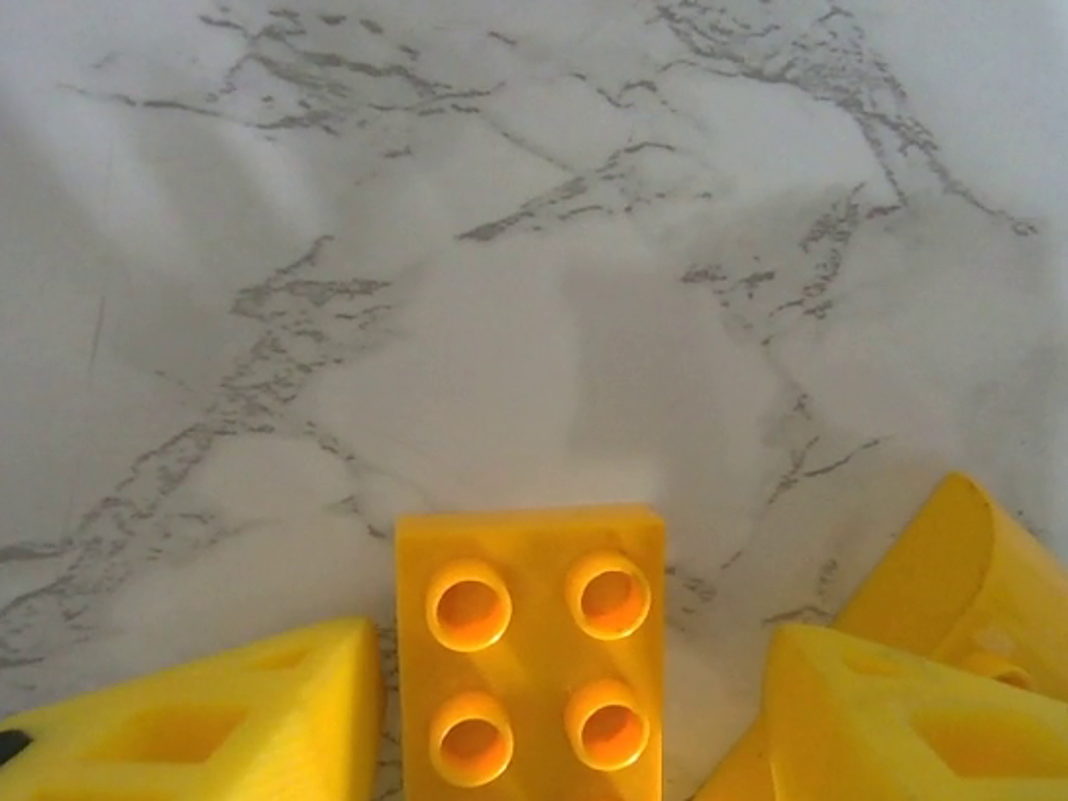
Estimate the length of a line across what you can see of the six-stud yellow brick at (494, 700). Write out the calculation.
True span ≈ 3.0 cm
Endpoints: (401, 700), (662, 700)
Span in the image = 662 − 401 = 261 px
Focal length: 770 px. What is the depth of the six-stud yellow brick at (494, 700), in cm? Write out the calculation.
Depth = focal length × true span / span in the image = 770 × 3.0 / 261 = 8.9 cm
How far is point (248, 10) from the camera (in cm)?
8.5
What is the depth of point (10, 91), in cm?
8.1
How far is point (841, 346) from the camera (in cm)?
10.4
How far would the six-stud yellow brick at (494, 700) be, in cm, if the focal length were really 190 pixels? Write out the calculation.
Depth = focal length × true span / span in the image = 190 × 3.0 / 261 = 2.2 cm
